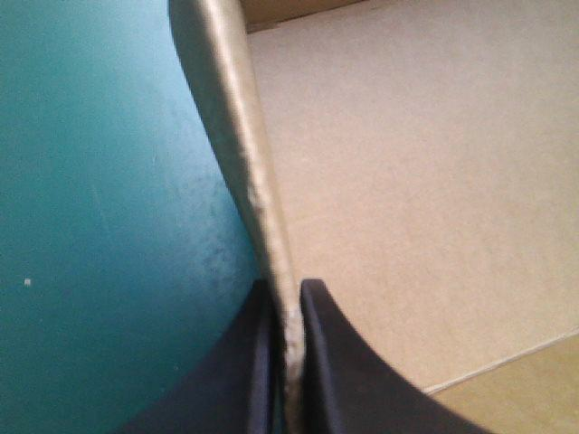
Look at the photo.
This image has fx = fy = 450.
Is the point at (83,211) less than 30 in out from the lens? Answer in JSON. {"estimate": true}
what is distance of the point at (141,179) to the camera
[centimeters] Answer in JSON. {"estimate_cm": 28.4}
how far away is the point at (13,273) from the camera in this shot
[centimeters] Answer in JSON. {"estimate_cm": 26.2}
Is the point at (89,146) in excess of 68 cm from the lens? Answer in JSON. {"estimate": false}
